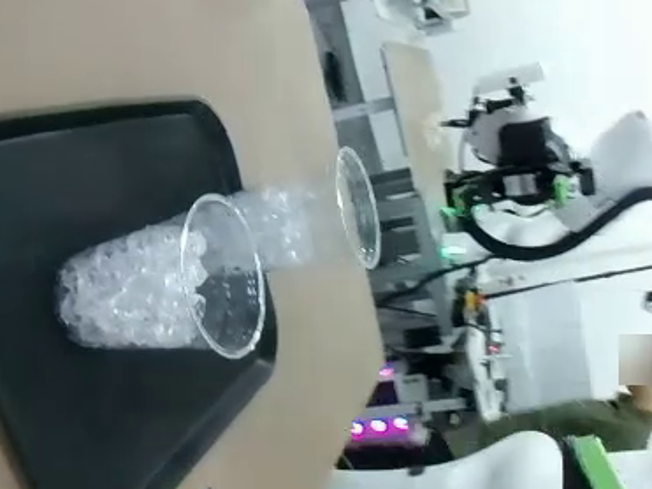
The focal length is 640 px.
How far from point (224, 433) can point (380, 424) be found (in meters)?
2.37

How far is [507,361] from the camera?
260.6 cm

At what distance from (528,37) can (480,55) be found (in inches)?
10.91

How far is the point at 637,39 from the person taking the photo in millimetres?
3015

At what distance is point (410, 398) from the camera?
2.74 meters

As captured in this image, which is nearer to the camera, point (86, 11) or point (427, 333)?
point (86, 11)

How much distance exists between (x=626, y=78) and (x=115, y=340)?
3.37 metres

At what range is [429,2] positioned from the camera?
7.571 ft

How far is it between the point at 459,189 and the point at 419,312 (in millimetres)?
2178

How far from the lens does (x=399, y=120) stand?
7.193ft

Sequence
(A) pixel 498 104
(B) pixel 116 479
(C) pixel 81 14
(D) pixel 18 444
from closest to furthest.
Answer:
(D) pixel 18 444 → (B) pixel 116 479 → (C) pixel 81 14 → (A) pixel 498 104

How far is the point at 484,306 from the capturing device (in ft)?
8.84

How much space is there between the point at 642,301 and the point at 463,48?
1.64 m

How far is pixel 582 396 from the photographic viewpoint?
2303mm

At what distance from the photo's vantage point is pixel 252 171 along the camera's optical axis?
0.65m

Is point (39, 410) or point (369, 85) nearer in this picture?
point (39, 410)

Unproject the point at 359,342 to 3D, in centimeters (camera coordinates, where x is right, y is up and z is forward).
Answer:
(4.6, -13.6, 88.3)

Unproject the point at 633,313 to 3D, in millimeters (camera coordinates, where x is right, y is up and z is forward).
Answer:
(1616, -353, 3072)

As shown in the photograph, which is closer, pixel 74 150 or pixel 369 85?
pixel 74 150

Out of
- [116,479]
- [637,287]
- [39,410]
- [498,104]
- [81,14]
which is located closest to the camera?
[39,410]

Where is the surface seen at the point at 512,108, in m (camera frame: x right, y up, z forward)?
(0.199, 0.149, 0.657)

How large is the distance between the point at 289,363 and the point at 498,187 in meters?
0.28

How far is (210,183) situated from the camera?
0.56 m
